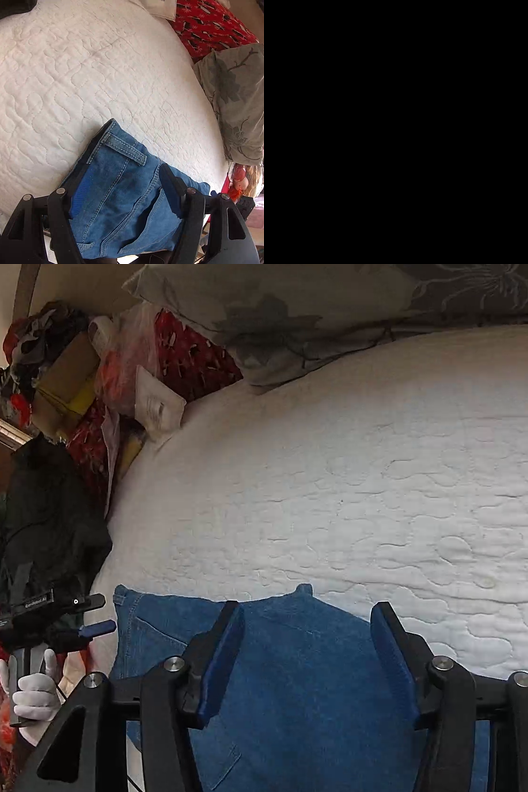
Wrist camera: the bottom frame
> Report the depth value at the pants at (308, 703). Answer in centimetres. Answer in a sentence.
The pants at (308, 703) appears at a camera distance of 14.0 centimetres.
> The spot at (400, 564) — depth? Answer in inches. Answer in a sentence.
The spot at (400, 564) sits 6.4 inches from the camera.
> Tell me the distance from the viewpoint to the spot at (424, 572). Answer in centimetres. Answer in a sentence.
The spot at (424, 572) has a depth from the camera of 15.3 centimetres.
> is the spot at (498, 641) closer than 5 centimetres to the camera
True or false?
false
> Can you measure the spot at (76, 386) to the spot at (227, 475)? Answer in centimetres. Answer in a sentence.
The distance separating the spot at (76, 386) and the spot at (227, 475) is roughly 81.0 centimetres.
